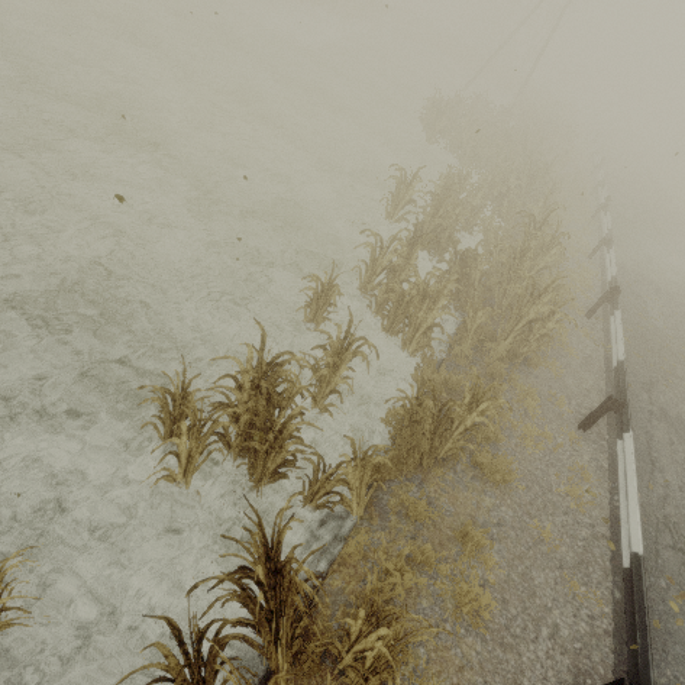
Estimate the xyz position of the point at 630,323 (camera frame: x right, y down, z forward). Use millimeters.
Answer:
(8316, -526, 12700)

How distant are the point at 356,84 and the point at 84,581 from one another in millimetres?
24856

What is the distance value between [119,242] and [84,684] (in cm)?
671

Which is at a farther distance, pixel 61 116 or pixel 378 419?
pixel 61 116

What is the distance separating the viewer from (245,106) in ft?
52.5

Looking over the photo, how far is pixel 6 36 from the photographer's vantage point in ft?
42.1

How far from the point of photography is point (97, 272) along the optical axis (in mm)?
7813

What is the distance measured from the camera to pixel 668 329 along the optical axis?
1331 cm

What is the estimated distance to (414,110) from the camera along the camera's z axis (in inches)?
972

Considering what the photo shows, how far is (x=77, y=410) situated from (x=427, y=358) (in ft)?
17.5

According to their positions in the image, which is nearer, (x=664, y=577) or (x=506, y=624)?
(x=506, y=624)

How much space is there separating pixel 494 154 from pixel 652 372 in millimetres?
11975

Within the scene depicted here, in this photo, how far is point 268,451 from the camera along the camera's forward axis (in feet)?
17.3

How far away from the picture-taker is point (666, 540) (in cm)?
677

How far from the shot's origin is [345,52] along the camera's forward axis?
28.3 metres

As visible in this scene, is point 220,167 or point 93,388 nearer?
point 93,388

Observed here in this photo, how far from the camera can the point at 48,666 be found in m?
4.06

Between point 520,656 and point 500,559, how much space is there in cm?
110

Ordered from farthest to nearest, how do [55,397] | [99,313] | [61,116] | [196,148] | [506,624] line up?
[196,148], [61,116], [99,313], [55,397], [506,624]

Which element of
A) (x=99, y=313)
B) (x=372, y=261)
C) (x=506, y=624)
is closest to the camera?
(x=506, y=624)

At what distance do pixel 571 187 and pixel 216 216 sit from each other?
18999 millimetres
